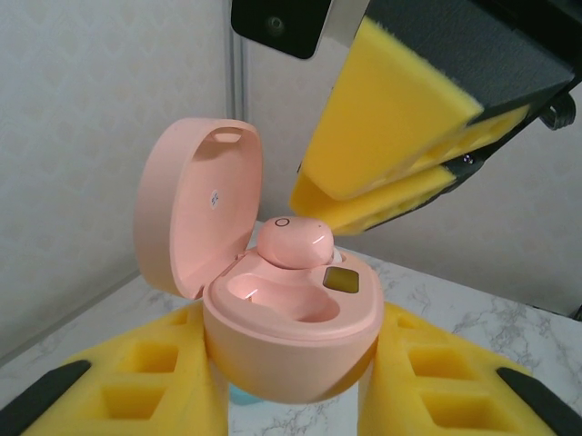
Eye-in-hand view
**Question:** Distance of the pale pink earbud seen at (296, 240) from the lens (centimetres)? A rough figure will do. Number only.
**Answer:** 9

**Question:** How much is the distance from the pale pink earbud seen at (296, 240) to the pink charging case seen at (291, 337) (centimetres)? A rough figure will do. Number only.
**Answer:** 3

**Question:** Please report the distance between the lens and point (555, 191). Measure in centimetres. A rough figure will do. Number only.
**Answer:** 57

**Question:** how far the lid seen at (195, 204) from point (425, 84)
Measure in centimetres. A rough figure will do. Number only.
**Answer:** 6

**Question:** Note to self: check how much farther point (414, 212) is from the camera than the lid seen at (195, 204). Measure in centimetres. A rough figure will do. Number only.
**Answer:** 61

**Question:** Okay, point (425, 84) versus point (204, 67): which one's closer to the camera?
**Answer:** point (425, 84)

